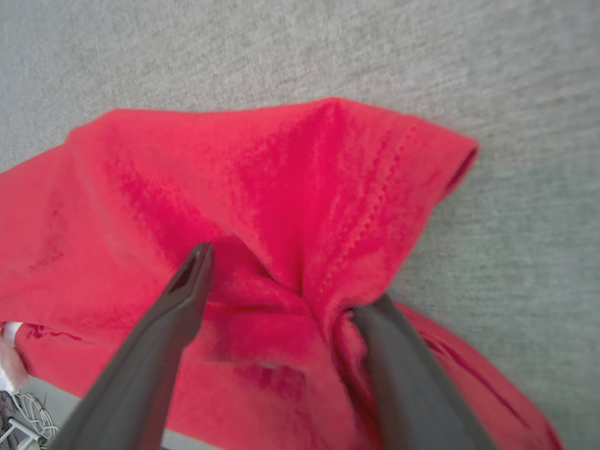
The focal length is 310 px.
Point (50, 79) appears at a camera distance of 143 millimetres.
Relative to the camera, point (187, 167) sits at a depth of 102 millimetres.
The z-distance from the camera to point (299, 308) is 99 millimetres.
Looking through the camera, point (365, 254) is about 84 millimetres away.
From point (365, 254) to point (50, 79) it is 180 millimetres.
